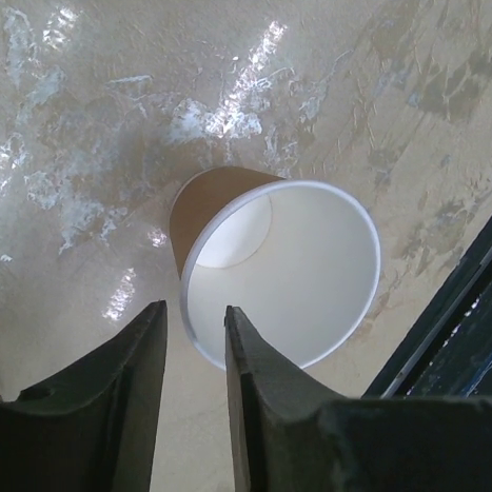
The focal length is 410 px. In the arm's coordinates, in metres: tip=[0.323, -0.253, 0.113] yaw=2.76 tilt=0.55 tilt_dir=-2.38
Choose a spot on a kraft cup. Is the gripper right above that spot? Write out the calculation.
Kraft cup: at (279, 249)
Going straight down, the gripper lands at: (186, 290)
Error right in the image ≈ 0.069 m
Error up in the image ≈ -0.013 m (measured in the arm's xy plane; from this camera angle, the point appears above the landing spot)
Image right, in the arm's axes = (cos(yaw), sin(yaw)) = (cos(2.76), sin(2.76)) = (-0.928, 0.372)
Image up, in the arm's axes = (-sin(yaw), cos(yaw)) = (-0.372, -0.928)
Move = error right × image right + error up × image up = 0.069 × (-0.928, 0.372) + (-0.013) × (-0.372, -0.928) = (-0.059, 0.038) m
New position = tip + move = (0.323, -0.253) + (-0.059, 0.038) = (0.264, -0.215) m
Distance to move = √((-0.059)² + 0.038²) = 0.070 m
Lined up (within 0.02 m)? 0.070 ≥ 0.02, so no
